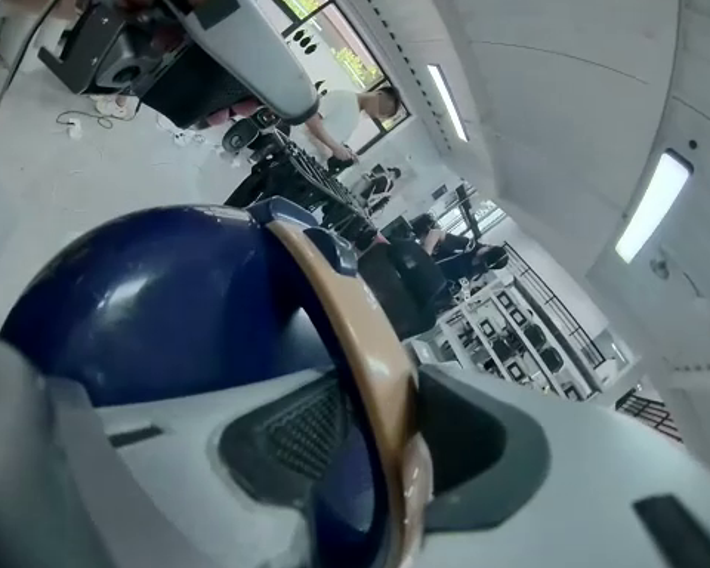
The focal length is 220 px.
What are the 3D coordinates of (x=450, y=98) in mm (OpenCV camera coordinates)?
(1109, -2262, 2017)

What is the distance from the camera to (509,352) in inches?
92.10

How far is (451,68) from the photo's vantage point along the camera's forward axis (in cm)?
178.2

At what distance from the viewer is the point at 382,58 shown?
2.613m

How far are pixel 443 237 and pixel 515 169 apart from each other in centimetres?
208.6

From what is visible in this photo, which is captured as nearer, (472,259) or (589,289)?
(472,259)

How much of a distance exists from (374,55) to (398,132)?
150.5 cm

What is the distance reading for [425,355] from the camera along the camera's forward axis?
3.098 m

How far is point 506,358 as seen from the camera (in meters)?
2.339

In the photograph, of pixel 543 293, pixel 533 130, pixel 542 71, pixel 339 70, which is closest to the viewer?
pixel 542 71

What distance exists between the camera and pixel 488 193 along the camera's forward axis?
343.7 cm

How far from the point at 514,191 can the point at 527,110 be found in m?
1.684

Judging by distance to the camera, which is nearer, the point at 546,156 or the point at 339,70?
the point at 546,156

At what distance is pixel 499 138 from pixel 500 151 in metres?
0.241

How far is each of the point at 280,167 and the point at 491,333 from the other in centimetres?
288.9

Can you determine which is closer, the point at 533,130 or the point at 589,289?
the point at 533,130

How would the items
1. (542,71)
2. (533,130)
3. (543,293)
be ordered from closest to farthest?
(542,71) → (533,130) → (543,293)

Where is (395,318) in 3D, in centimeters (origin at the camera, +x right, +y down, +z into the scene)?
(18.3, 16.1, 101.1)

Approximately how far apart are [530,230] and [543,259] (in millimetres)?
5168

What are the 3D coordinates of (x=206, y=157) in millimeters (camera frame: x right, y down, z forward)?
(-1658, -1304, 2011)

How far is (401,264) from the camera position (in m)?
1.050

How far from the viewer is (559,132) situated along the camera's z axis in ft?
4.076

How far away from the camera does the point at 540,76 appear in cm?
97.2
